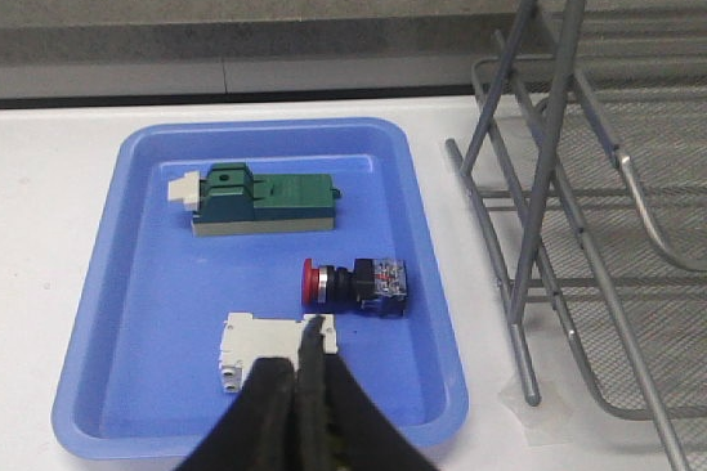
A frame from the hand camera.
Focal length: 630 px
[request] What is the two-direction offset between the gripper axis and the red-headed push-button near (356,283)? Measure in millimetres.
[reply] 48 to the right / 107 down
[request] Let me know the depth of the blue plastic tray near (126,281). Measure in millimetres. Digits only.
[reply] 491
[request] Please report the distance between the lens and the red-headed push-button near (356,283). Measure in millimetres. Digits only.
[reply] 454
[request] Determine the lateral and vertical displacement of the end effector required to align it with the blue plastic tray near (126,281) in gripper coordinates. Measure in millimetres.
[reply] 126 to the left / 120 down
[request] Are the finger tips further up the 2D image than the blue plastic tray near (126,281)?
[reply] no
